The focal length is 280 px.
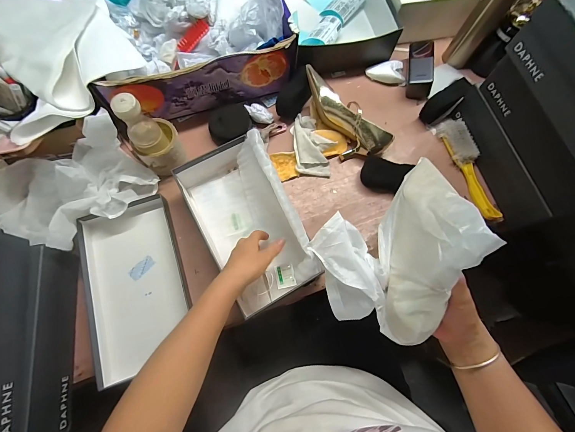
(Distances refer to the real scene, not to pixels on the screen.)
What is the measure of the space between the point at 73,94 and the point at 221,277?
0.432 meters

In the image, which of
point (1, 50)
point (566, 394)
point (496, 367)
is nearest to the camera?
point (496, 367)

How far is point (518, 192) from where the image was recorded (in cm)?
54.3

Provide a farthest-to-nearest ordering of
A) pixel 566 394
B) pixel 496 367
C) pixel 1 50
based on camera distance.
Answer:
pixel 566 394, pixel 1 50, pixel 496 367

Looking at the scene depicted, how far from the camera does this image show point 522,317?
1042 millimetres

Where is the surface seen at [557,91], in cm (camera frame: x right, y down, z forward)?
(39.5, -18.2, 41.9)

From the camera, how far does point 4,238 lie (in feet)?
1.335

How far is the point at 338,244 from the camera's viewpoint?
0.355m

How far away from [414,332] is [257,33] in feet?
1.996

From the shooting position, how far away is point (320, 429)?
0.318 meters

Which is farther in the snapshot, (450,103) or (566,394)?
(566,394)

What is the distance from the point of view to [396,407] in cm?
38.1

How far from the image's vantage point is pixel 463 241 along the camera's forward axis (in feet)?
0.829

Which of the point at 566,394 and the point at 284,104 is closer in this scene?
the point at 284,104

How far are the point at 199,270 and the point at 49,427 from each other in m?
0.303

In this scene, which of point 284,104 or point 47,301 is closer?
point 47,301

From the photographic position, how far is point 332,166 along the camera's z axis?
24.37 inches

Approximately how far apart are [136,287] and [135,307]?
34 millimetres

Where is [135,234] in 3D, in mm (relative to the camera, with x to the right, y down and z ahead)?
(-304, 37, 552)

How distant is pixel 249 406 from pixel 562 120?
2.025 ft

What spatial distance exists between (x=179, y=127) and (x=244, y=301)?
0.421 meters

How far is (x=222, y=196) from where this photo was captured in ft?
1.879

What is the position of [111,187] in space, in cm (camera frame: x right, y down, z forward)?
(-35.3, -5.8, 54.8)
